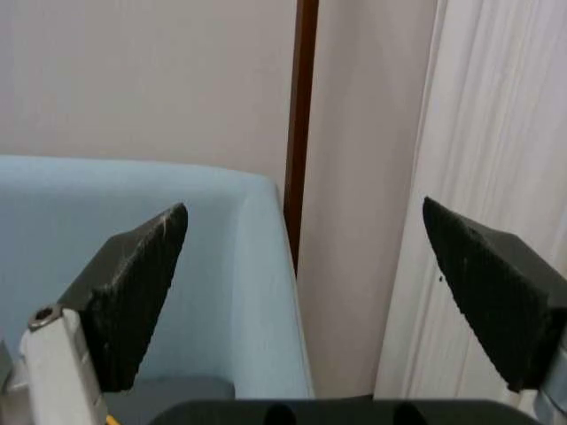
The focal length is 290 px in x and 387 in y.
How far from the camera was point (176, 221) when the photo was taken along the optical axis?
0.358 ft

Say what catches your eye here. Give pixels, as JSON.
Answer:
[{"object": "dark brown post", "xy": [304, 105]}]
